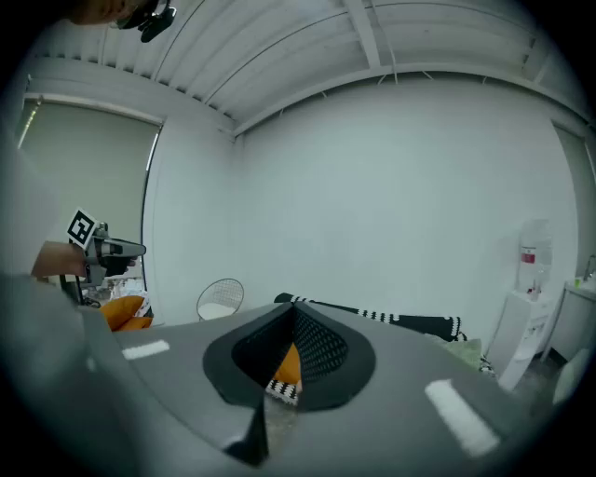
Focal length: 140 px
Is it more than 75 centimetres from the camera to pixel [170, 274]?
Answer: Yes.
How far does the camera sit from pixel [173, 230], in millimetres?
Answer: Close to 1186 millimetres.
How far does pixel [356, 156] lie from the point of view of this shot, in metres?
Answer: Depth: 1.056 metres.
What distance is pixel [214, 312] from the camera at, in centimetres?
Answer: 133.3 centimetres, roughly.
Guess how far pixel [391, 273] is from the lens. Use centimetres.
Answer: Pixel [391, 273] sits about 96.0 centimetres away.
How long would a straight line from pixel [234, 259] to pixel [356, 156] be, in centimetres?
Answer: Around 193.7 centimetres, point to point.
